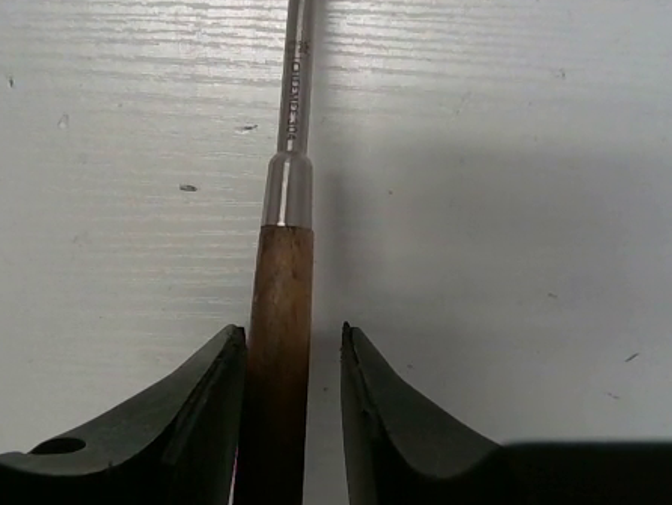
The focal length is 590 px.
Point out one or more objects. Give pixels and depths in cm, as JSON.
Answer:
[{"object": "desk", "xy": [558, 86], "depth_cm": 13.9}]

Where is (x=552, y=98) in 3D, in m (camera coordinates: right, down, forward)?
(0.050, -0.035, 0.139)

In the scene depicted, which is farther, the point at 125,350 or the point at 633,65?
the point at 125,350

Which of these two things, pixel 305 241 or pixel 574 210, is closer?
pixel 305 241

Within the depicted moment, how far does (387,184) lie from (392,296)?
0.093 ft

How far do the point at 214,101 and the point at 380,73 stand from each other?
40mm

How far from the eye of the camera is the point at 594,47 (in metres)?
0.14

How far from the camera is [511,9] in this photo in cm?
13.6

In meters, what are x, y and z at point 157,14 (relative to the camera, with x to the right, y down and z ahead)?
(-0.042, -0.056, 0.140)

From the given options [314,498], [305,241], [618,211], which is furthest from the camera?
[314,498]

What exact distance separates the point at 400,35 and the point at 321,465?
0.374 feet

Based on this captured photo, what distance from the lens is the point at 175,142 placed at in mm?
147

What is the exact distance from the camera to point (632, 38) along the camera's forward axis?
0.445 ft

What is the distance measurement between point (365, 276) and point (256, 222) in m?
0.03

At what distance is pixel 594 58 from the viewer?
5.39 inches

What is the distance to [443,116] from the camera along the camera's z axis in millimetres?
142

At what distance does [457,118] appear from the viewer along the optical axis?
0.464 feet

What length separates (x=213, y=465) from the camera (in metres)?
0.11
